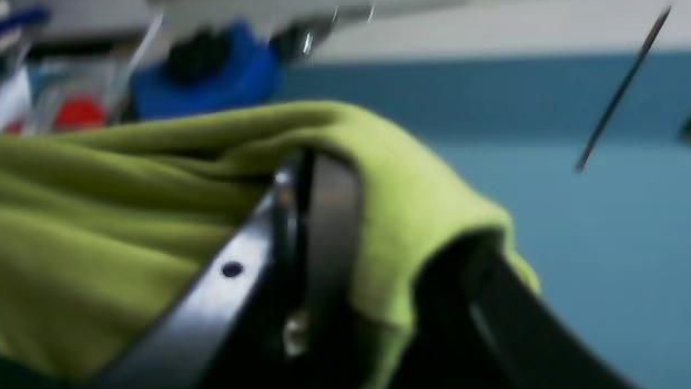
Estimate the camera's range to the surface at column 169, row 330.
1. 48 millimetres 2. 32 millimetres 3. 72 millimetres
3
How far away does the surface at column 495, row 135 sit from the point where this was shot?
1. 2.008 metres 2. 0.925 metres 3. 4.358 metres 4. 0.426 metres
4
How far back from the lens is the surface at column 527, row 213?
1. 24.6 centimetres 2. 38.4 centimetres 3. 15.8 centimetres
2
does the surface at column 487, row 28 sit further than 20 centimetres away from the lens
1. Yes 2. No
1
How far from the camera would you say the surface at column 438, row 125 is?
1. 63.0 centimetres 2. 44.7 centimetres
2
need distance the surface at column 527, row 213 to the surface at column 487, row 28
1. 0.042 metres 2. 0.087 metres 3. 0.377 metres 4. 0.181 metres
4
